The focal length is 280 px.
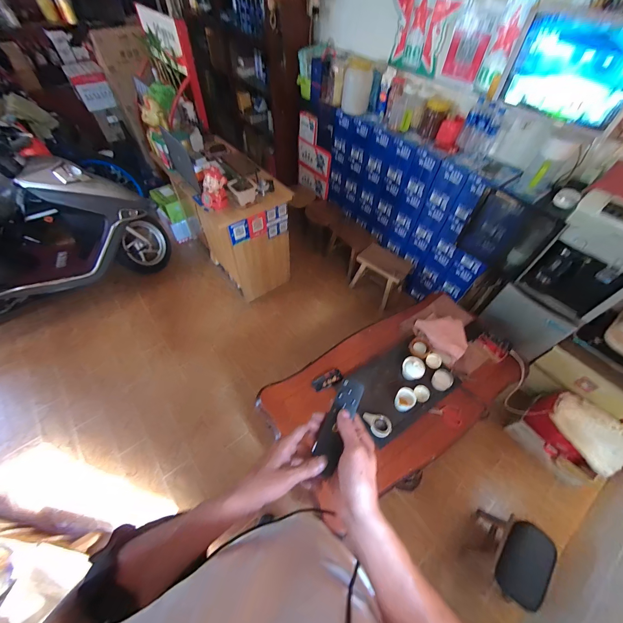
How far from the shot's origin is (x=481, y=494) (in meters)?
1.369

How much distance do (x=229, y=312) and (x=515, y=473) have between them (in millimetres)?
1945

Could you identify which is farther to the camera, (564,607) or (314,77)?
(314,77)

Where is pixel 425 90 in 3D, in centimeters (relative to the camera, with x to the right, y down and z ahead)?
(64.4, -125.1, 155.8)

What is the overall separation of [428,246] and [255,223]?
43.42 inches

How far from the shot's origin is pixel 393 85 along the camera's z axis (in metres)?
1.658

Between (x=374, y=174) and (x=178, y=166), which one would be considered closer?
(x=178, y=166)

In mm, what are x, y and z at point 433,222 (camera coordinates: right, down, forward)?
(747, -544, 1690)

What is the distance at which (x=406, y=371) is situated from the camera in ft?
3.845

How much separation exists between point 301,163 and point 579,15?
5.676 ft

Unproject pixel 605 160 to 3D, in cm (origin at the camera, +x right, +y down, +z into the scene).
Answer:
(123.8, -63.4, 115.9)

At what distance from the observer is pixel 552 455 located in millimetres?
1337

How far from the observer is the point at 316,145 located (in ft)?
7.033

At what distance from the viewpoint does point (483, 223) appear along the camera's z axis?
1456 millimetres

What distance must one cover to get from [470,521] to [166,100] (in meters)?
2.873

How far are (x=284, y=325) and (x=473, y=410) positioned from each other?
1257 millimetres

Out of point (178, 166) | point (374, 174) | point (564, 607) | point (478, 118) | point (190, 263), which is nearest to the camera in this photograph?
point (564, 607)

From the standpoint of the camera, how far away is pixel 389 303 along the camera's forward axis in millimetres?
2165

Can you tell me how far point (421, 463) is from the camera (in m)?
1.084

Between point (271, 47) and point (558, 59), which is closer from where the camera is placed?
point (558, 59)

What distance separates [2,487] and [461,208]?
2.801m

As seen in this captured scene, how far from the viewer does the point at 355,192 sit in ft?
6.832

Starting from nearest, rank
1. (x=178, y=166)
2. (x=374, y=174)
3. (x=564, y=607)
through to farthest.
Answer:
(x=564, y=607) < (x=178, y=166) < (x=374, y=174)
